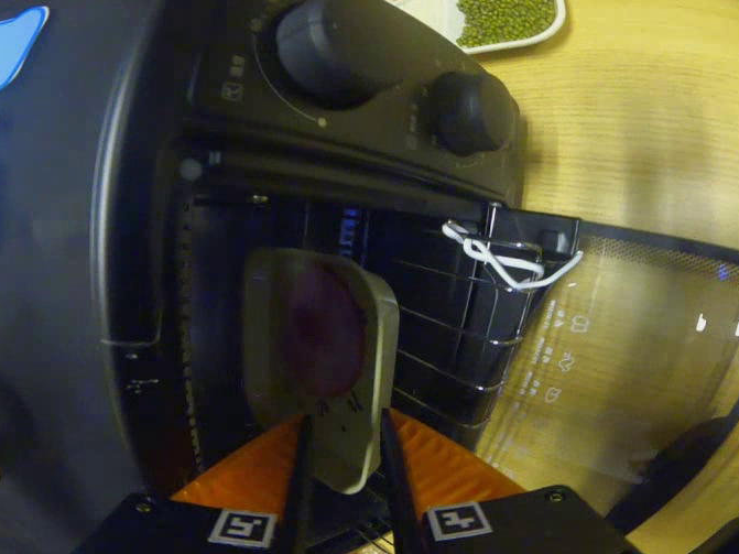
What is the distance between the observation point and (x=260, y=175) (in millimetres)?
80

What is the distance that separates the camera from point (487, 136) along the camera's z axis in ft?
0.37

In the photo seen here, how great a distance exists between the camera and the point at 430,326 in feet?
0.56

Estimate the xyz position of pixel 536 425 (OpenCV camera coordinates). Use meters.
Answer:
(0.105, 0.103, 0.182)

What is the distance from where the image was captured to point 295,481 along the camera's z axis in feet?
0.29

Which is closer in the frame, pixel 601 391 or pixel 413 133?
pixel 413 133

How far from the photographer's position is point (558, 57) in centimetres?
14.7

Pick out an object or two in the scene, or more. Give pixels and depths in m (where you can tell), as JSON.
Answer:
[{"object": "pale plate", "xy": [357, 442]}, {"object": "black electric oven", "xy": [147, 198], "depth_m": 0.058}]

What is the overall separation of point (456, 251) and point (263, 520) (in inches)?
5.44

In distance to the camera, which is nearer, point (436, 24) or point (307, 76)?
point (307, 76)

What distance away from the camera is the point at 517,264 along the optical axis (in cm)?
12.6

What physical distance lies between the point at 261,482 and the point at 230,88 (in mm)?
120

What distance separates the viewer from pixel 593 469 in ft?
0.49

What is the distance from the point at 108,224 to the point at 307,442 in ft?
0.36

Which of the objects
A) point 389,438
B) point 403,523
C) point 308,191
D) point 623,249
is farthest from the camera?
point 623,249

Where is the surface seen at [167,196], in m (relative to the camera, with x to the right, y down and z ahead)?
(-0.041, -0.019, 0.062)

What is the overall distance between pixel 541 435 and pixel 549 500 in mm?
141

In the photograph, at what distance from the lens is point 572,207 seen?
0.541ft
